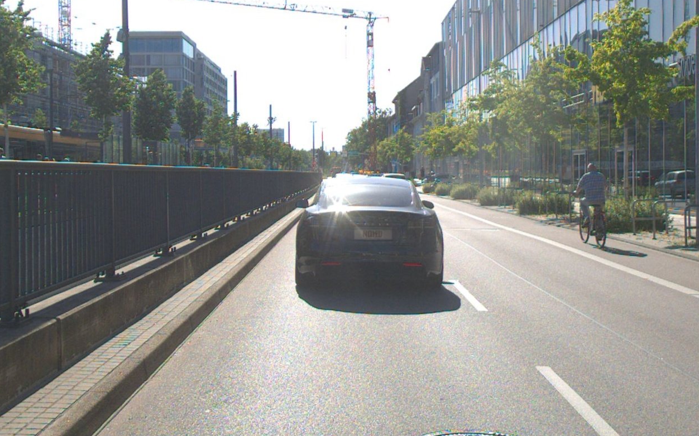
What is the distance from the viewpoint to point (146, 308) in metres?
8.62

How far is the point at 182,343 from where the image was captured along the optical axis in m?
7.93

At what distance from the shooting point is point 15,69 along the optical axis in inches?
944

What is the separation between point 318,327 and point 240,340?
3.03 feet

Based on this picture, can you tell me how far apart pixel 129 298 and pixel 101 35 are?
28496 mm

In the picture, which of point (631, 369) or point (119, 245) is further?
point (119, 245)

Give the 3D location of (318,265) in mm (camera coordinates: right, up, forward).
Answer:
(-373, -550, 11040)

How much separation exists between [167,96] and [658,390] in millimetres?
39550

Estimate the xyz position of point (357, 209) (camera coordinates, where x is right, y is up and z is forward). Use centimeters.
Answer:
(10, 10, 1109)

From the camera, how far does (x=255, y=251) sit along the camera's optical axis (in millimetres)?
15364

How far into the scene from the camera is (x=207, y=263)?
12393mm

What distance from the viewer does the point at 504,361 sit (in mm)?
7230

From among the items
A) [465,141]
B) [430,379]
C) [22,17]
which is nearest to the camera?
[430,379]

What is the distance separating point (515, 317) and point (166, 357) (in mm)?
3924

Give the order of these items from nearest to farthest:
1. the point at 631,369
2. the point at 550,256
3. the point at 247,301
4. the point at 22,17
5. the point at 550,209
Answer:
the point at 631,369 → the point at 247,301 → the point at 550,256 → the point at 22,17 → the point at 550,209

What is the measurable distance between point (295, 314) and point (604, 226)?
11.9m

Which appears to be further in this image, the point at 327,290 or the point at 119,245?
the point at 327,290

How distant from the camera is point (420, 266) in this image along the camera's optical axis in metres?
10.9

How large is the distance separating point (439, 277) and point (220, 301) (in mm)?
2918

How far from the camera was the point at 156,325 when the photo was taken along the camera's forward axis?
309 inches

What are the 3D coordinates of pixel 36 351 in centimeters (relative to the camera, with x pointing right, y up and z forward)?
(-193, -78, 564)

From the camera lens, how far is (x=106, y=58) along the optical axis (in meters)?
34.4

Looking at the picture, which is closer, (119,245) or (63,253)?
(63,253)
